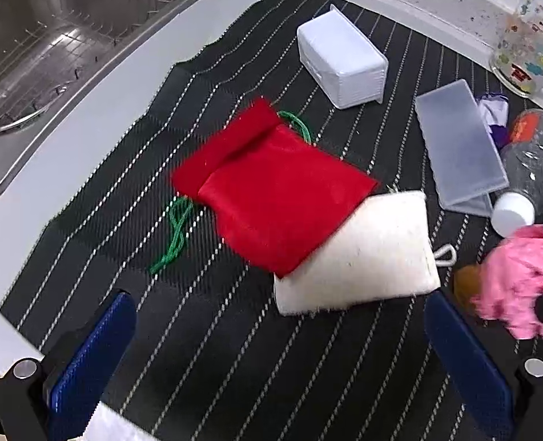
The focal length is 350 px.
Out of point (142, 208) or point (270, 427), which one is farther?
point (142, 208)

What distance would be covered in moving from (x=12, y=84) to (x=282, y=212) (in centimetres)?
51.6

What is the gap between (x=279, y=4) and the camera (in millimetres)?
320

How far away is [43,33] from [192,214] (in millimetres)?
491

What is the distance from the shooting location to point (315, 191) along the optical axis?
193 mm

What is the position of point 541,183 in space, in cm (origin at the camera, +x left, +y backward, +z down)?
(-19.8, -20.2, -2.4)

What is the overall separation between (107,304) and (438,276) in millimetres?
199

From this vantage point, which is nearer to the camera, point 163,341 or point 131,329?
point 131,329

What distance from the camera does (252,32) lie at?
29.2 centimetres

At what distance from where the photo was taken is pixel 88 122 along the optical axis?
9.15 inches

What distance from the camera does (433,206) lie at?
23.1 centimetres

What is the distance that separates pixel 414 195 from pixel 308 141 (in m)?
0.079

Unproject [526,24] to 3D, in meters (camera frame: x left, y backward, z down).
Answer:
(-0.264, -0.249, -0.198)

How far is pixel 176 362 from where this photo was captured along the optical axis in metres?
0.174

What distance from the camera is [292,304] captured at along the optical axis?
0.181 metres

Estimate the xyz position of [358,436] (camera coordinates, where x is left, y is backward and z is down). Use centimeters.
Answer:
(-4.8, -16.7, 12.3)

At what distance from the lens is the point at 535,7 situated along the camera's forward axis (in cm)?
22.7

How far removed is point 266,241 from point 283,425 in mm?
102

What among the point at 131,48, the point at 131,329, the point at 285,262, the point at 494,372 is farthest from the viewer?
the point at 131,48

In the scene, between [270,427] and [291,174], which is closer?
[270,427]

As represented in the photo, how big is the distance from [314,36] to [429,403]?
0.873 ft

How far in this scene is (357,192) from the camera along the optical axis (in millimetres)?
196

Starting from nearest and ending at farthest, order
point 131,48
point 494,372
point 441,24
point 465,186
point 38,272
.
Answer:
point 494,372, point 38,272, point 465,186, point 131,48, point 441,24
